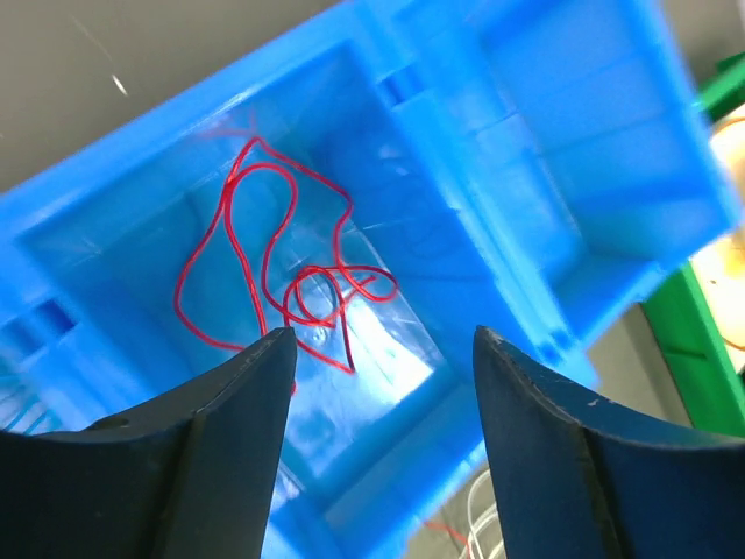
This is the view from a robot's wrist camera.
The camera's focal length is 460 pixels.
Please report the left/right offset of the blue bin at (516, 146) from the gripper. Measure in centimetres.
9.8 centimeters right, more or less.
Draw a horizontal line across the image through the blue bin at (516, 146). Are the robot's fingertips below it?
Yes.
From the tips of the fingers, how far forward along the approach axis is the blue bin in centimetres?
Roughly 20.9 centimeters.
